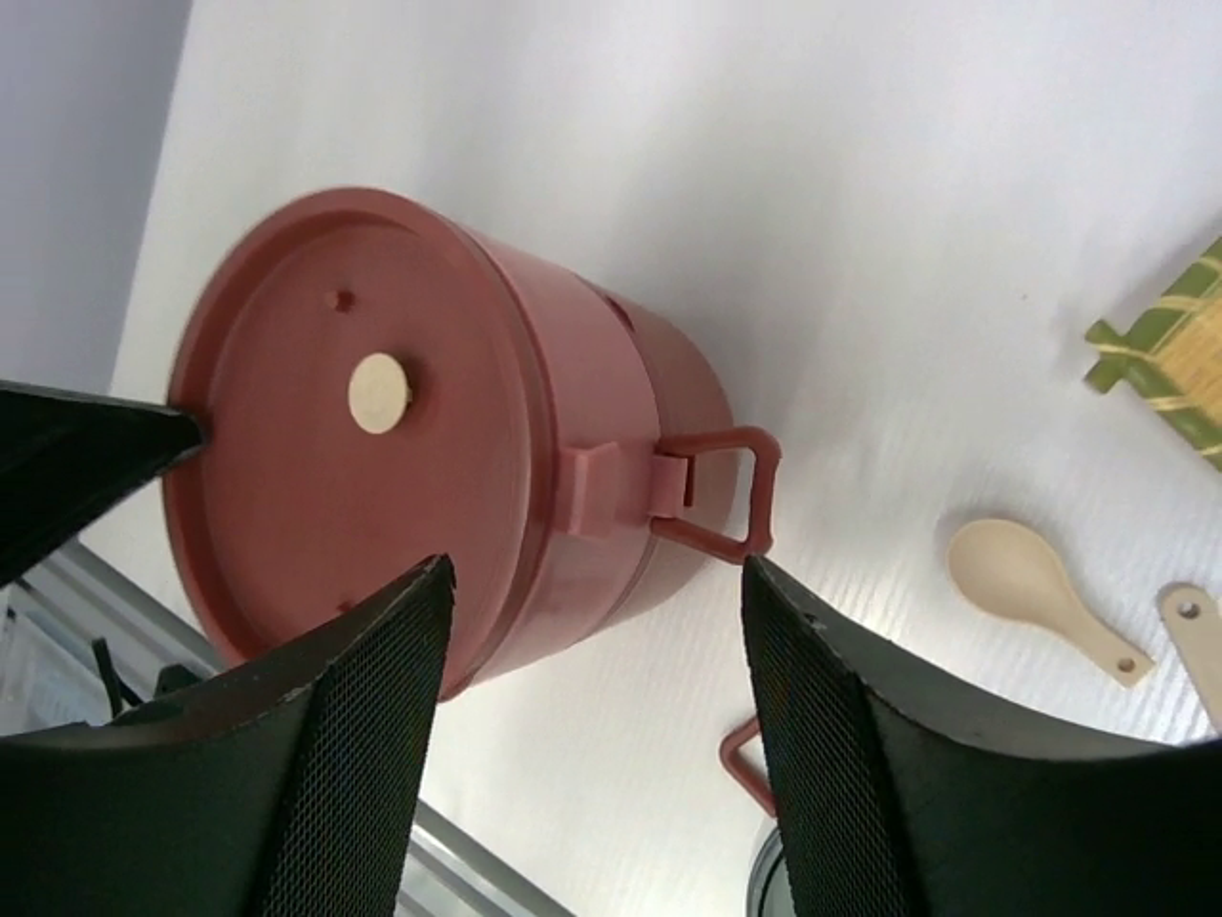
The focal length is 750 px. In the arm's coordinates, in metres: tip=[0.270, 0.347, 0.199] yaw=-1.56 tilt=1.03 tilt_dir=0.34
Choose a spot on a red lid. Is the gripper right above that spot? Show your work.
Red lid: at (302, 511)
Where the gripper would land: (713, 552)
Offset right in the image: about -0.106 m
Offset up in the image: about 0.010 m
Image right, in the arm's axes = (cos(yaw), sin(yaw)) = (cos(-1.56), sin(-1.56)) = (0.011, -1.000)
Image up, in the arm's axes = (-sin(yaw), cos(yaw)) = (1.000, 0.011)
Move = offset right * image right + offset up * image up = -0.106 * (0.011, -1.000) + 0.010 * (1.000, 0.011) = (0.009, 0.106) m
Goal = tip + move = (0.270, 0.347) + (0.009, 0.106) = (0.279, 0.453) m
Length of the move = sqrt(0.009^2 + 0.106^2) = 0.106 m
Lined up (within 0.02 m)? 0.106 >= 0.02, so no
